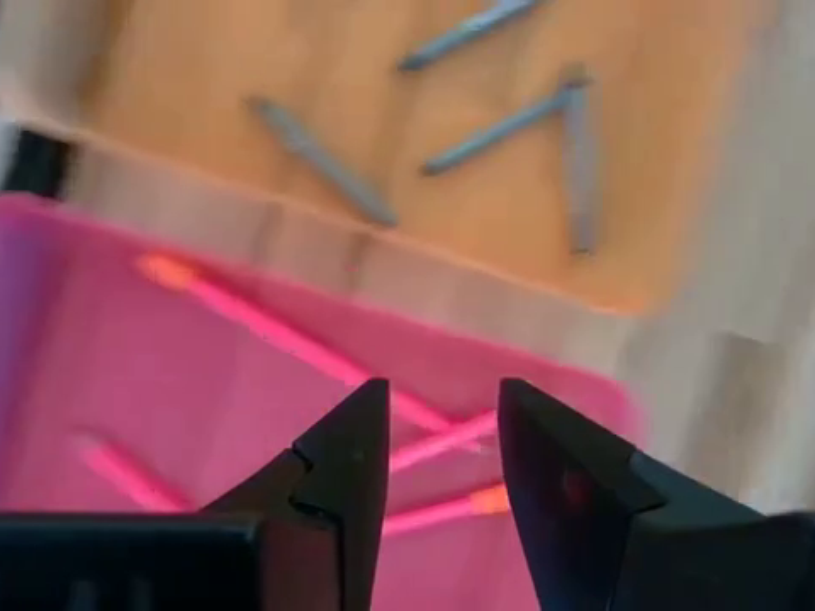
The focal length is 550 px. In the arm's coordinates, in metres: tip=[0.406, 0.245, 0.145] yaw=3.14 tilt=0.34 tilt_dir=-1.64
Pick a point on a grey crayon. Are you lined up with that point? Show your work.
Grey crayon: pixel (464, 31)
Going straight down, the gripper lands at: (419, 346)
Gap right in the image ≈ 0.022 m
Gap up in the image ≈ 0.145 m
Image right, in the arm's axes = (cos(yaw), sin(yaw)) = (cos(3.14), sin(3.14)) = (-1.000, 0.002)
Image up, in the arm's axes = (-sin(yaw), cos(yaw)) = (-0.002, -1.000)
Move = gap right × image right + gap up × image up = 0.022 × (-1.000, 0.002) + 0.145 × (-0.002, -1.000) = (-0.022, -0.145) m
Goal = tip + move = (0.406, 0.245) + (-0.022, -0.145) = (0.384, 0.100) m
Distance to move = √((-0.022)² + (-0.145)²) = 0.147 m
Lined up (within 0.02 m)? 0.147 ≥ 0.02, so no
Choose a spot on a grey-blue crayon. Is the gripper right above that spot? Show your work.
Grey-blue crayon: pixel (294, 136)
Going straight down, the gripper lands at: (419, 346)
Gap right in the image ≈ -0.056 m
Gap up in the image ≈ 0.096 m
Image right, in the arm's axes = (cos(yaw), sin(yaw)) = (cos(3.14), sin(3.14)) = (-1.000, 0.002)
Image up, in the arm's axes = (-sin(yaw), cos(yaw)) = (-0.002, -1.000)
Move = gap right × image right + gap up × image up = -0.056 × (-1.000, 0.002) + 0.096 × (-0.002, -1.000) = (0.056, -0.096) m
Goal = tip + move = (0.406, 0.245) + (0.056, -0.096) = (0.462, 0.149) m
Distance to move = √(0.056² + (-0.096)²) = 0.111 m
Lined up (within 0.02 m)? 0.111 ≥ 0.02, so no
